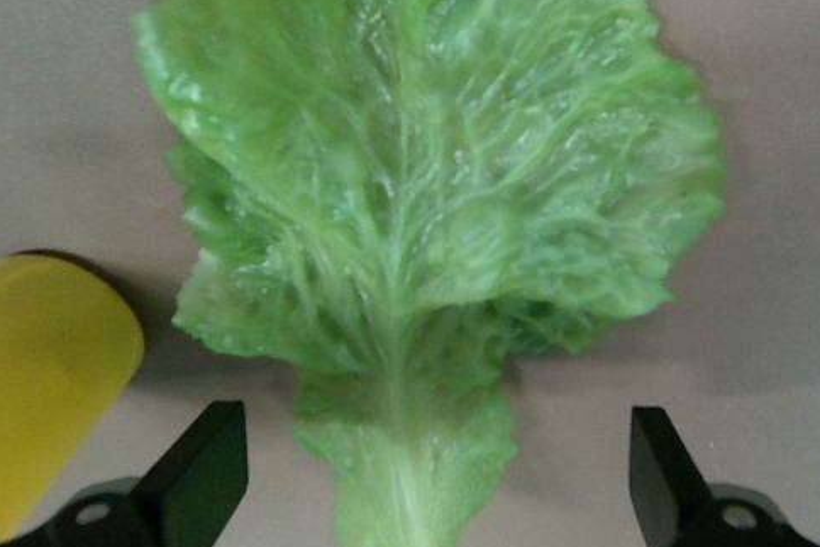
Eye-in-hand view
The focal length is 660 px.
- How far vertically does the yellow bottle @ (39, 339) sit from the gripper's forward line, in the gripper's own frame?
[a] down 2.4 cm
[b] up 2.4 cm
- b
- What lateral offset separates the yellow bottle @ (39, 339) from the gripper's fingertips?
[a] left 9.4 cm
[b] right 9.4 cm
- a
- how do i move the hand so it points straight at the lettuce leaf @ (446, 161), left/right and up/down
[a] right 0.3 cm / down 6.7 cm
[b] right 0.3 cm / up 6.7 cm
- b
